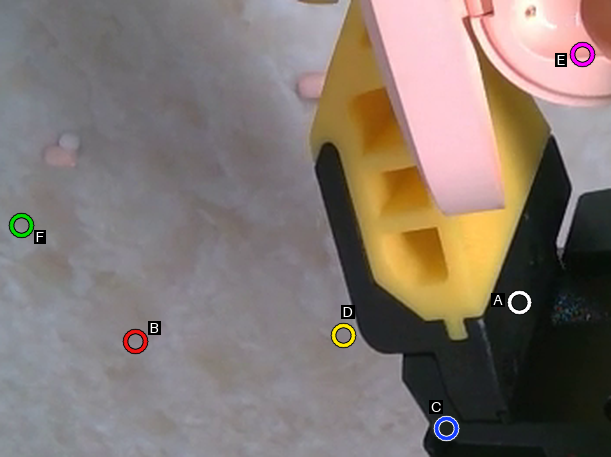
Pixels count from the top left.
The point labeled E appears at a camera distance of 10 cm.
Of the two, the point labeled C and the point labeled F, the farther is the point labeled F.
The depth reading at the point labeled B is 56 cm.
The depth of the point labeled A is 12 cm.
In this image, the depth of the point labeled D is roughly 52 cm.
